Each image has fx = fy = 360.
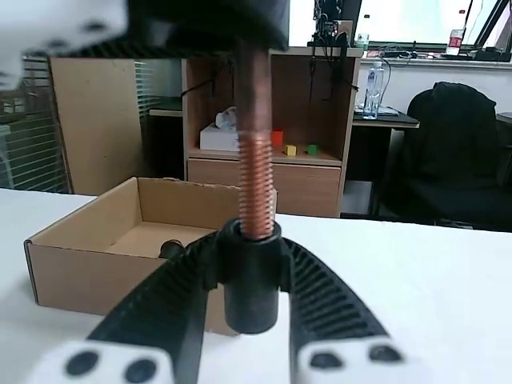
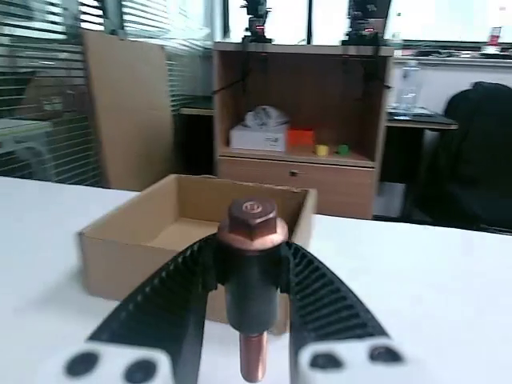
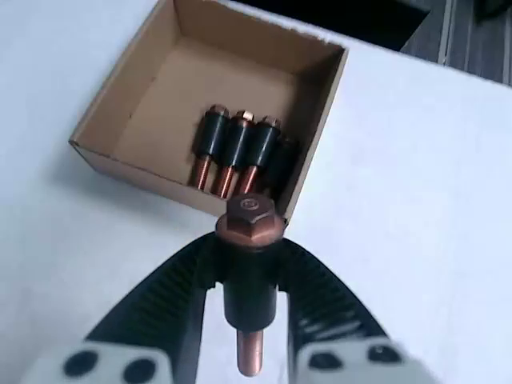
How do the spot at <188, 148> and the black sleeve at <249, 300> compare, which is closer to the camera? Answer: black sleeve at <249, 300>
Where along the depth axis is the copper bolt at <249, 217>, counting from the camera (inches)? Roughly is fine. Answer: 4
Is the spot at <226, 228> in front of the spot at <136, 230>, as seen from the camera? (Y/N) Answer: Y
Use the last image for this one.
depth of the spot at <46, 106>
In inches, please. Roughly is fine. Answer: 11
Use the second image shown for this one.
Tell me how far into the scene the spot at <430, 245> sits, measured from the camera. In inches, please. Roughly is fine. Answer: 15
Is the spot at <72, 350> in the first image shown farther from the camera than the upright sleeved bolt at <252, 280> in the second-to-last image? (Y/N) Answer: N
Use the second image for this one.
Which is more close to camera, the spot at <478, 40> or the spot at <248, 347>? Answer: spot at <248, 347>
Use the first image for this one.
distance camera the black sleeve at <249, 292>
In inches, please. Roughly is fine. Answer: 5
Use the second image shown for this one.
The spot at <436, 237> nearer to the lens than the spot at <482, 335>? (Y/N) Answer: N
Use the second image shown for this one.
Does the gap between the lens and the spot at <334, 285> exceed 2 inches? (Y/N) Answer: Y
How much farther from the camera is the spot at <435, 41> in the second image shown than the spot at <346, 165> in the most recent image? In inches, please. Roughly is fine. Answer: 74
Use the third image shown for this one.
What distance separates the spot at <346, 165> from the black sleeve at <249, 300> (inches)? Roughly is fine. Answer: 8
